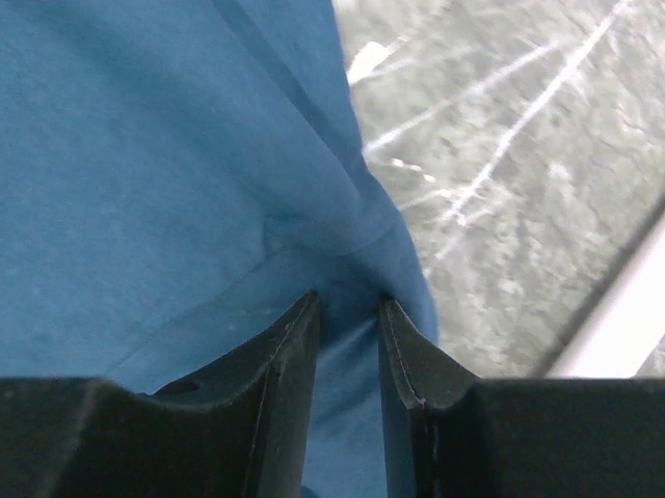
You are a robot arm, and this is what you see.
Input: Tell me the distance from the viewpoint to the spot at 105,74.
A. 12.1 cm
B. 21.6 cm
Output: A
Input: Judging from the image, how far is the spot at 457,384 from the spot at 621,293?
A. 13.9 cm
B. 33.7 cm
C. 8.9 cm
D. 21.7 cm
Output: A
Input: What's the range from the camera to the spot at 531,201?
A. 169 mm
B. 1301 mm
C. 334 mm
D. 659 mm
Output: A
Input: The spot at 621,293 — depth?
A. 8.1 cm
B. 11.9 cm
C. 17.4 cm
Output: C
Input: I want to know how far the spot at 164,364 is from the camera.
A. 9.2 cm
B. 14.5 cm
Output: B
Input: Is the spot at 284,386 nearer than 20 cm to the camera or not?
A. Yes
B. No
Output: A
